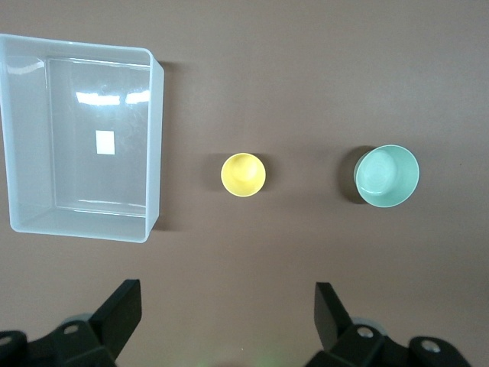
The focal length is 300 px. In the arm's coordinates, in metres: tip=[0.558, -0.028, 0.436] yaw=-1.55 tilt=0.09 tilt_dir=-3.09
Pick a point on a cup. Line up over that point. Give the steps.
Cup: pixel (243, 174)
Spot straight below the gripper: (241, 178)
Gap right in the image ≈ 0.004 m
Gap up in the image ≈ 0.007 m
Image right, in the arm's axes = (cos(yaw), sin(yaw)) = (cos(-1.55), sin(-1.55)) = (0.021, -1.000)
Image up, in the arm's axes = (-sin(yaw), cos(yaw)) = (1.000, 0.021)
Move = gap right · image right + gap up · image up = 0.004 · (0.021, -1.000) + 0.007 · (1.000, 0.021) = (0.007, -0.004) m
Goal = tip + move = (0.558, -0.028) + (0.007, -0.004) = (0.565, -0.032) m
Length of the move = √(0.007² + (-0.004)²) = 0.008 m
Lined up already (within 0.02 m)? 0.008 < 0.02, so yes
